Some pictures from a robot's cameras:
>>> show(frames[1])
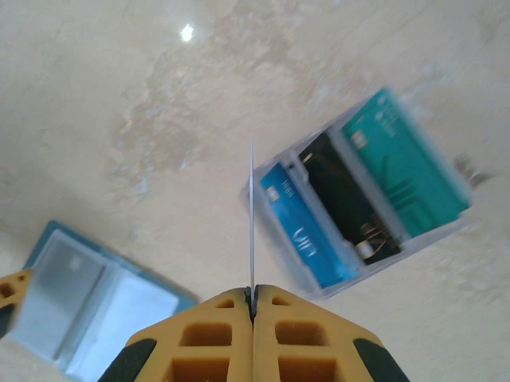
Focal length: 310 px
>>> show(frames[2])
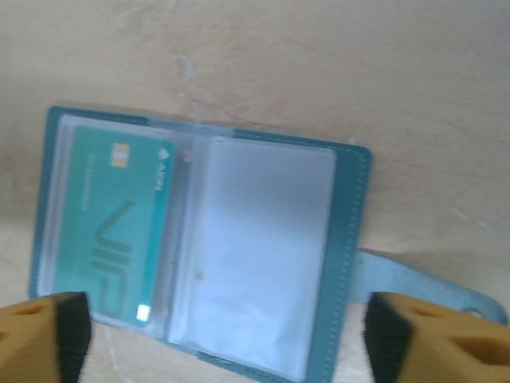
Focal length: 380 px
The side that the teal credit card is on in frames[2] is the left.
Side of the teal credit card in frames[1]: right.
